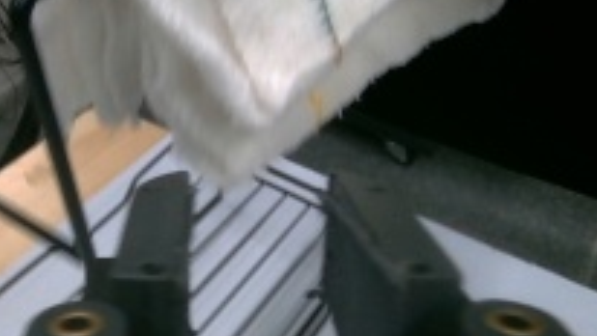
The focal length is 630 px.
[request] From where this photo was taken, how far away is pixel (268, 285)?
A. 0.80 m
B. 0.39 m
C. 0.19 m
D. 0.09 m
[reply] B.
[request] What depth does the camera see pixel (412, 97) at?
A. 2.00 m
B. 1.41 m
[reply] B.
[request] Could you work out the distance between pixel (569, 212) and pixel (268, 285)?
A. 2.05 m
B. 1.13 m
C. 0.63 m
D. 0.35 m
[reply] B.
